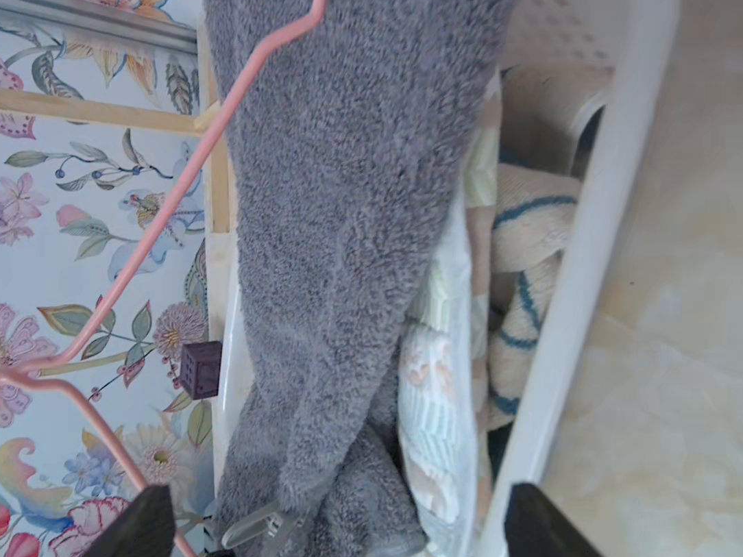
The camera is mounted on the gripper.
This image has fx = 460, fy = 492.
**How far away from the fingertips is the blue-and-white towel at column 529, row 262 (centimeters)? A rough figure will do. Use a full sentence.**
The gap from the gripper tips to the blue-and-white towel at column 529, row 262 is around 13cm.

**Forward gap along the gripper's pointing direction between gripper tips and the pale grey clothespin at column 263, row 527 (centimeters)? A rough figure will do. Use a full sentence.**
The approach depth from the fingertips to the pale grey clothespin at column 263, row 527 is about 10cm.

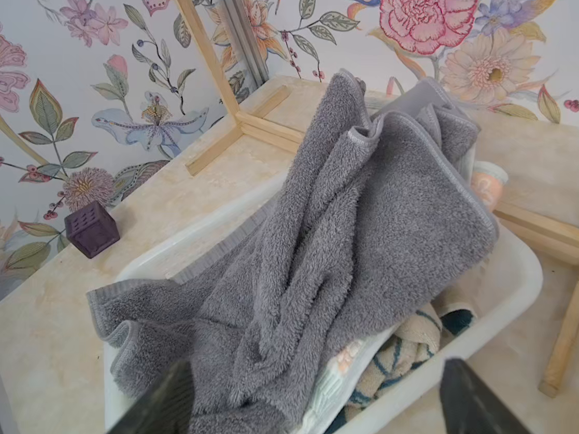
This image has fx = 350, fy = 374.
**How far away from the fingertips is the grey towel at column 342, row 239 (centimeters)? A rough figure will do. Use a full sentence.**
The gap from the gripper tips to the grey towel at column 342, row 239 is around 19cm.

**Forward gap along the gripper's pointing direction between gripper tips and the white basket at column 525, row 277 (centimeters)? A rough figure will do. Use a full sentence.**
The approach depth from the fingertips to the white basket at column 525, row 277 is about 15cm.

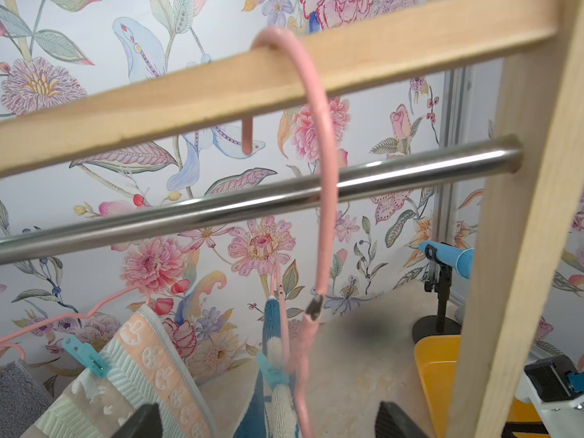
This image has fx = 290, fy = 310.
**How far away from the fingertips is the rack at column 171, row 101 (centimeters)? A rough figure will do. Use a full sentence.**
The gap from the gripper tips to the rack at column 171, row 101 is around 10cm.

